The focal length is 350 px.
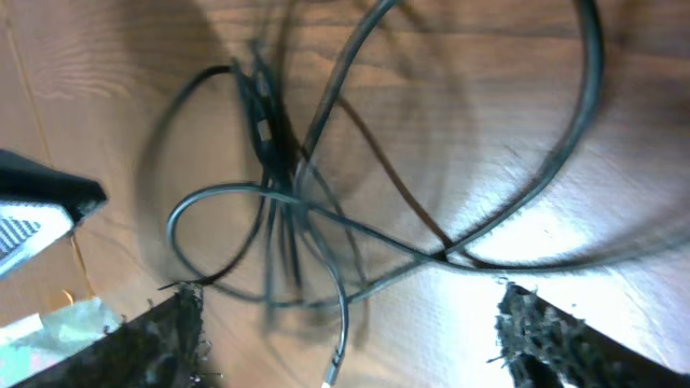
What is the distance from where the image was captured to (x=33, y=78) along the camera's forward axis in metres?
0.639

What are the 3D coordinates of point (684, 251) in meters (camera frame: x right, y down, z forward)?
(0.114, 0.020, 0.116)

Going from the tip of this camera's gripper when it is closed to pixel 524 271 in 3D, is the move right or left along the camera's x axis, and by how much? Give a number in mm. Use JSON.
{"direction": "right", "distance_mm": 80}

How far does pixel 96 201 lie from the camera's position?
218 millimetres

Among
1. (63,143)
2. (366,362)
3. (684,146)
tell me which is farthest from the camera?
(63,143)

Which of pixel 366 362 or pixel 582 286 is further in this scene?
pixel 366 362

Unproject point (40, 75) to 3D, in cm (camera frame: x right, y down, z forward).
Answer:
(-52.6, -20.3, 60.4)

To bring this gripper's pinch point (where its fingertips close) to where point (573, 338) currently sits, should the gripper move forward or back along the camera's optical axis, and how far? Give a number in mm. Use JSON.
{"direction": "back", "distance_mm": 24}

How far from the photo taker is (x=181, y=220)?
0.377 meters

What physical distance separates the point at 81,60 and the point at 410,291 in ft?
1.659

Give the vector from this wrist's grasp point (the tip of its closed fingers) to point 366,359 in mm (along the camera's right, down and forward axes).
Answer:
(17, 79, 144)

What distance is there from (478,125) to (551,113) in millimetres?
27

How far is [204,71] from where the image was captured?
27.1 cm

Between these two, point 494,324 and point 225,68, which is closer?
point 494,324

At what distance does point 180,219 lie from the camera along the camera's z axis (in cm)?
37.8

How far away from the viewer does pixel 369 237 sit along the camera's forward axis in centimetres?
20.6

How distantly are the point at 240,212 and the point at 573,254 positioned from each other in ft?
0.769

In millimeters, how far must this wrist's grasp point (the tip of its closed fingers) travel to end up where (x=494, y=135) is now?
100

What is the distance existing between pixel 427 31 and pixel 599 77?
0.068 metres

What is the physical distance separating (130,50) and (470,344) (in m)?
0.391

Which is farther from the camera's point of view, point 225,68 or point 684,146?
point 225,68

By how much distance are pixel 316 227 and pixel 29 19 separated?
2.124 feet

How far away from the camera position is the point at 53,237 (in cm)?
20.0

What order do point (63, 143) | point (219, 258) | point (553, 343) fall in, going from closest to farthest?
point (553, 343) < point (219, 258) < point (63, 143)

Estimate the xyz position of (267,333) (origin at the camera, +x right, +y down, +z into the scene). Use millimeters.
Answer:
(-68, 130, 321)

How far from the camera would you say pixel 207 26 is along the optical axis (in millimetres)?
253

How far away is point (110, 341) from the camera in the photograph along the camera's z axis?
0.071 meters
